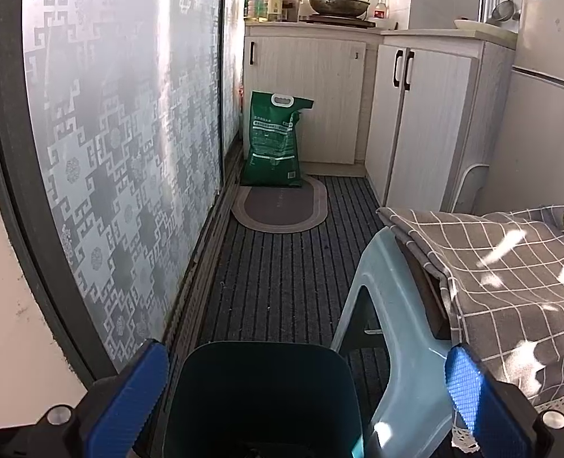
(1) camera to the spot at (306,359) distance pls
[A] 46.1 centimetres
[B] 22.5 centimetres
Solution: A
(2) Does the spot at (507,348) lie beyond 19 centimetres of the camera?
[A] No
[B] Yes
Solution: B
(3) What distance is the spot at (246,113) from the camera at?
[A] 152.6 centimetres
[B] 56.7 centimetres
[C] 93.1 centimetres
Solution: A
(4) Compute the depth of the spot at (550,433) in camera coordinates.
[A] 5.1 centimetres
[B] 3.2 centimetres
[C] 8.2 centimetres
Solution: A
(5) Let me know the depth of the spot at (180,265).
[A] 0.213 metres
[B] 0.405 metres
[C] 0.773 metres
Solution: C
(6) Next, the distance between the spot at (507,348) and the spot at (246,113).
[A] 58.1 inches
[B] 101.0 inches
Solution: A
